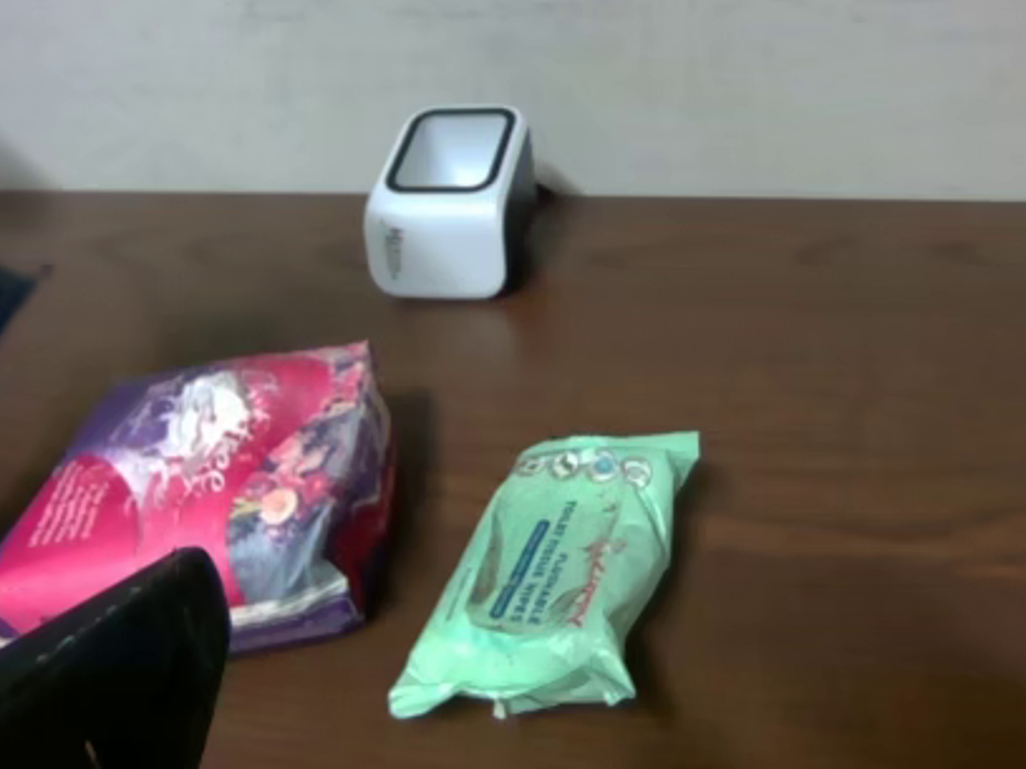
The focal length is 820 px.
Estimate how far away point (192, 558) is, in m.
0.090
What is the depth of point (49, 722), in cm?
6.6
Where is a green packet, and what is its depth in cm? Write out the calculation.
Pixel: (563, 563)
Edges: (505, 715), (580, 437)
Span in pixels = √((580 − 505)² + (715 − 437)²) = 288 px
Real span ≈ 10.7 cm
Depth = focal length × real span ÷ span in pixels = 820 × 10.7 ÷ 288 = 30.5 cm
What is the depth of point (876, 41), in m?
0.529
